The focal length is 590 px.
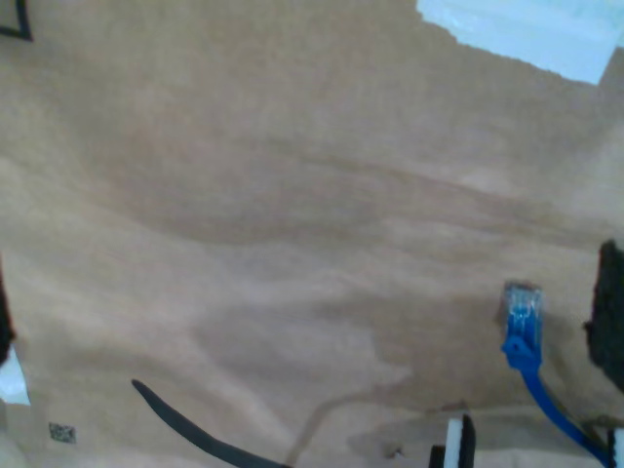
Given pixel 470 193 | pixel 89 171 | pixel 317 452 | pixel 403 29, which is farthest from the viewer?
pixel 317 452

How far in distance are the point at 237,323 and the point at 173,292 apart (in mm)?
33

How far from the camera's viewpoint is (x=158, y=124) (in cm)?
21.0

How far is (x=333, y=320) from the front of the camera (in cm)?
26.6

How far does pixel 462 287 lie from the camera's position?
0.232 m

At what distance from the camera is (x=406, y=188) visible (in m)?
0.205

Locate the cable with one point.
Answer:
(532,366)

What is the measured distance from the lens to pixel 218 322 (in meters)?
0.286

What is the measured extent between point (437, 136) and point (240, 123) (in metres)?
0.066

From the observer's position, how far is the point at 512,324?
231mm

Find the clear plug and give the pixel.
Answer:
[522,303]

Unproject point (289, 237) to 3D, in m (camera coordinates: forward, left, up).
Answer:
(0.236, 0.008, 0.000)

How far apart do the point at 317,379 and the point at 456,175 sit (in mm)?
145

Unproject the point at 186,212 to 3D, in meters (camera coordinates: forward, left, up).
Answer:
(0.239, 0.049, 0.010)

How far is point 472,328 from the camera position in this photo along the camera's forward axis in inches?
9.74

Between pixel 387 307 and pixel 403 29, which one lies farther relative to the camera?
pixel 387 307

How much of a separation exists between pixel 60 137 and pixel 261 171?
0.078 metres

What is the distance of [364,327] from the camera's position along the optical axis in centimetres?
26.5

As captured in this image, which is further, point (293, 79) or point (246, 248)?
point (246, 248)
